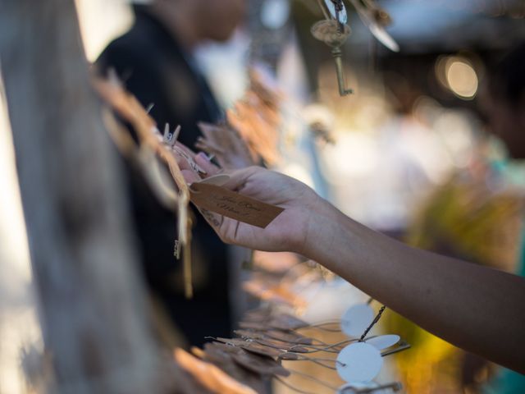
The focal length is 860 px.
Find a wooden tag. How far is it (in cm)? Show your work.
Location: (233, 204)
Edges: (189, 190), (275, 217)
Apparent span = √((275 - 189)² + (217 - 190)²) = 90 px
Actual span ≈ 8.1 cm
Distance from the camera = focal length · actual span / apparent span = 860 · 8.1 / 90 = 77.4 cm
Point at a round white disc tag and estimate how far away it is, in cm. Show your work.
Location: (358, 363)
Edges: (336, 368), (381, 357)
Apparent span = √((381 - 336)² + (368 - 357)²) = 46 px
Actual span ≈ 4.4 cm
Distance from the camera = focal length · actual span / apparent span = 860 · 4.4 / 46 = 82.3 cm
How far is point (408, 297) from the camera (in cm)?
83.2
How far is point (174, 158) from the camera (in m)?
0.81
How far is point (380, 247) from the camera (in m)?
0.83
